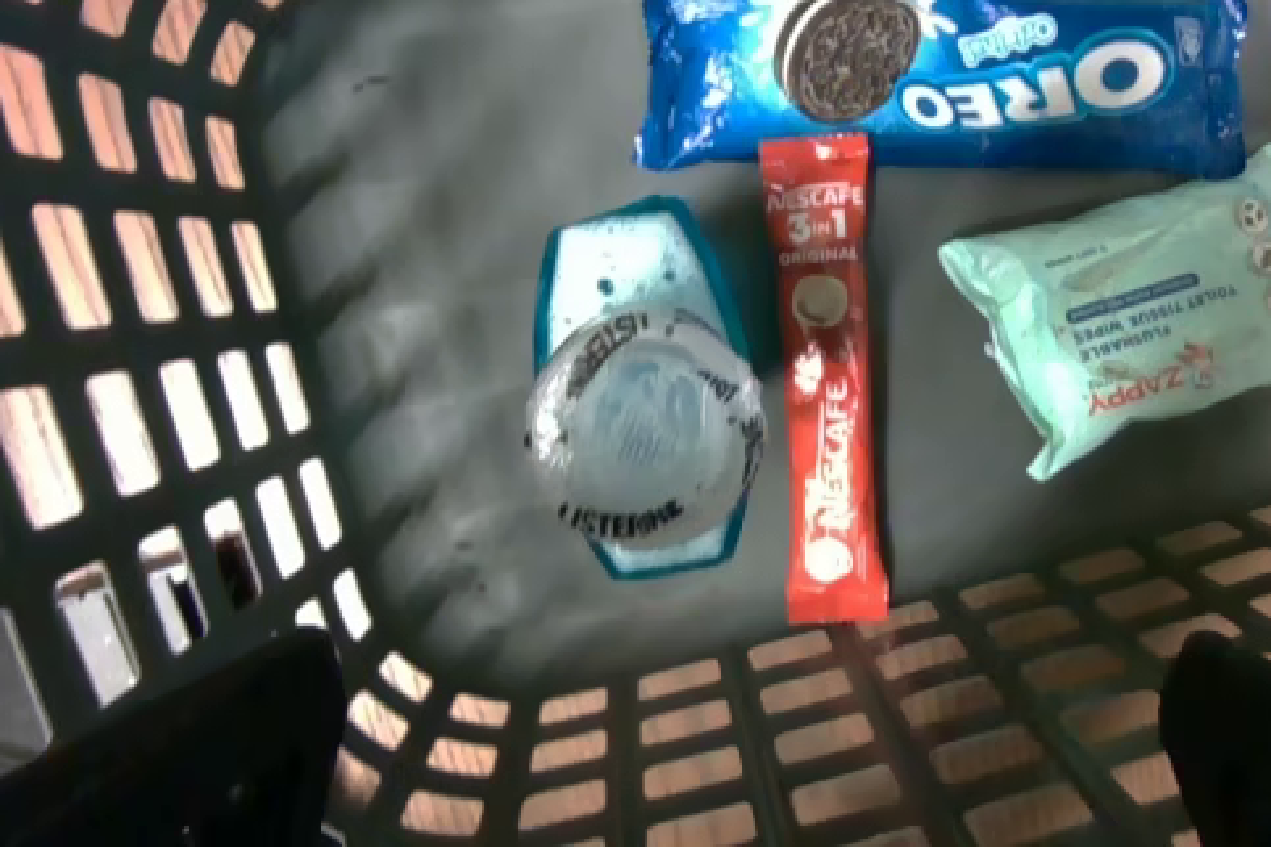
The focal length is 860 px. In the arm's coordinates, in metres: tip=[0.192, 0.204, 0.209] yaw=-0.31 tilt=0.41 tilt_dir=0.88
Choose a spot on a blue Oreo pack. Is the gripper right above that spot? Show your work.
Blue Oreo pack: at (985, 80)
Where the gripper would land: (654, 434)
Offset right in the picture ≈ 0.099 m
Offset up in the picture ≈ 0.113 m
Picture right, in the arm's axes = (cos(yaw), sin(yaw)) = (cos(-0.31), sin(-0.31)) = (0.952, -0.305)
Picture up, in the arm's axes = (-sin(yaw), cos(yaw)) = (0.305, 0.952)
Move = offset right * picture right + offset up * picture up = 0.099 * (0.952, -0.305) + 0.113 * (0.305, 0.952) = (0.129, 0.077) m
New position = tip + move = (0.192, 0.204) + (0.129, 0.077) = (0.321, 0.281) m
Length of the move = sqrt(0.129^2 + 0.077^2) = 0.150 m
Lined up (within 0.02 m)? 0.150 >= 0.02, so no
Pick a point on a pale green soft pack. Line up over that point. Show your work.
Pale green soft pack: at (1159, 306)
Where the gripper would land: (654, 434)
Offset right in the picture ≈ 0.159 m
Offset up in the picture ≈ 0.044 m
Picture right, in the arm's axes = (cos(yaw), sin(yaw)) = (cos(-0.31), sin(-0.31)) = (0.952, -0.305)
Picture up, in the arm's axes = (-sin(yaw), cos(yaw)) = (0.305, 0.952)
Move = offset right * picture right + offset up * picture up = 0.159 * (0.952, -0.305) + 0.044 * (0.305, 0.952) = (0.165, -0.007) m
New position = tip + move = (0.192, 0.204) + (0.165, -0.007) = (0.357, 0.197) m
Length of the move = sqrt(0.165^2 + (-0.007)^2) = 0.165 m
Lined up to begin with (within 0.02 m)? 0.165 >= 0.02, so no
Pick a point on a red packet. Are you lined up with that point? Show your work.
Red packet: at (814, 167)
Where the gripper would land: (654, 434)
Offset right in the picture ≈ 0.047 m
Offset up in the picture ≈ 0.084 m
Picture right, in the arm's axes = (cos(yaw), sin(yaw)) = (cos(-0.31), sin(-0.31)) = (0.952, -0.305)
Picture up, in the arm's axes = (-sin(yaw), cos(yaw)) = (0.305, 0.952)
Move = offset right * picture right + offset up * picture up = 0.047 * (0.952, -0.305) + 0.084 * (0.305, 0.952) = (0.070, 0.066) m
New position = tip + move = (0.192, 0.204) + (0.070, 0.066) = (0.262, 0.270) m
Length of the move = sqrt(0.070^2 + 0.066^2) = 0.096 m
Lined up (within 0.02 m)? 0.096 >= 0.02, so no
